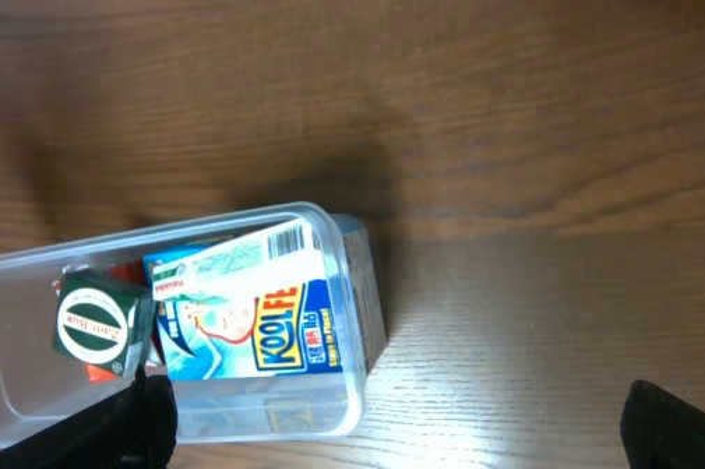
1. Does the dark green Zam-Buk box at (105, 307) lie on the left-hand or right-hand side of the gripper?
Looks like left.
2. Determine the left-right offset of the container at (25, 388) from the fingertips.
30.2 centimetres to the left, approximately.
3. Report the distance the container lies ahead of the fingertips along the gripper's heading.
20.8 centimetres or so.
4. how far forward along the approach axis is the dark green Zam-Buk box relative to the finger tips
The dark green Zam-Buk box is 20.0 centimetres ahead.
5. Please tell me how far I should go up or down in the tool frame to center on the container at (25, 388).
The up/down move of the end effector in its own frame that lines it up with the container at (25, 388) is 18.2 centimetres down.
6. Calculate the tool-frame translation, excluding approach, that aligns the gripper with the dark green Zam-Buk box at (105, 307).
Move 20.9 centimetres to the left and 9.9 centimetres down.
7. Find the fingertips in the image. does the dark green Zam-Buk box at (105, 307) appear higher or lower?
The dark green Zam-Buk box at (105, 307) is higher in the image.
